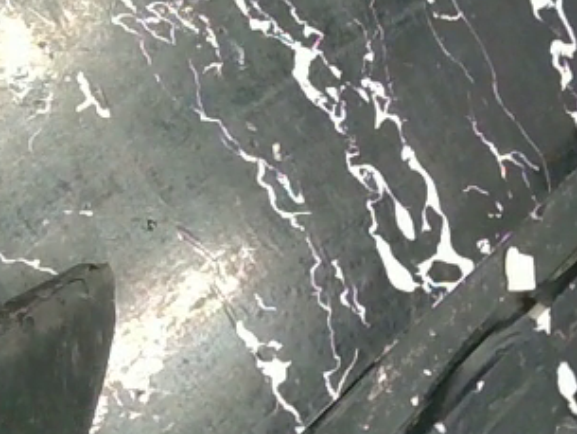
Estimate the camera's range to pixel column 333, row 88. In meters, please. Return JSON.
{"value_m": 0.308}
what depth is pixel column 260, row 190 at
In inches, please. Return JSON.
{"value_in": 11.3}
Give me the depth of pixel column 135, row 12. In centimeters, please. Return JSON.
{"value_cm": 27.1}
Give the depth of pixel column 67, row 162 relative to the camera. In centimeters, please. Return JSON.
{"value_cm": 25.5}
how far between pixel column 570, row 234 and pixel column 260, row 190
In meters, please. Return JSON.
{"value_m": 0.168}
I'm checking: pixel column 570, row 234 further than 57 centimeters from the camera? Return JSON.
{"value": false}
